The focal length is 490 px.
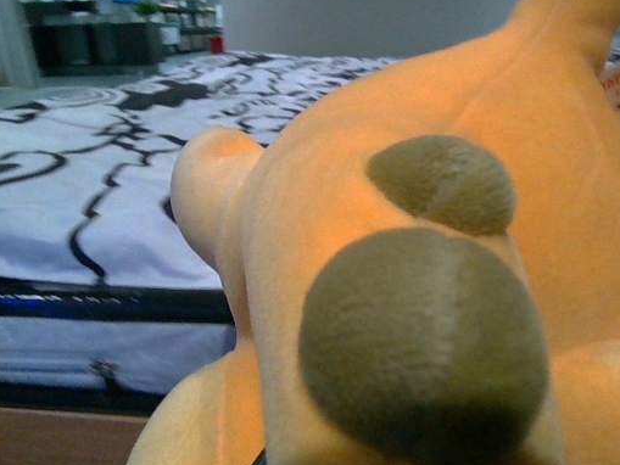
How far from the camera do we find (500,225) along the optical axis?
6.6 centimetres

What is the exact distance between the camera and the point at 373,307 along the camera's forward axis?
0.058 metres

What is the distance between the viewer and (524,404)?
0.183 ft

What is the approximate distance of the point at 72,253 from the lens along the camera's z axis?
0.318 metres

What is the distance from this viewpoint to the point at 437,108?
0.106m

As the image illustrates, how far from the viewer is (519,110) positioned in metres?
0.108

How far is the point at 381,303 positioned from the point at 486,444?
0.020 meters

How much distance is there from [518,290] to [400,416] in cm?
2.2

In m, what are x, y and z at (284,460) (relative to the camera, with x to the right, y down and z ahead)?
(-0.003, 0.030, 0.064)

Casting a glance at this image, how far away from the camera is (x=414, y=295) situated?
58 millimetres

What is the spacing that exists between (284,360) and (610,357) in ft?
0.241

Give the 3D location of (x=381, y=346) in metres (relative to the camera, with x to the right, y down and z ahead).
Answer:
(0.008, 0.013, 0.056)

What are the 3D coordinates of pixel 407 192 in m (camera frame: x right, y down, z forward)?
(0.014, -0.006, 0.067)

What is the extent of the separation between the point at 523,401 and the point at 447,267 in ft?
0.058

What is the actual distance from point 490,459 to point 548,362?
0.014m

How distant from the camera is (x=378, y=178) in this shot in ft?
0.235

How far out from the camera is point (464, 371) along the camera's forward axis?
5.4 cm

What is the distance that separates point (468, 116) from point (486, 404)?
70 mm
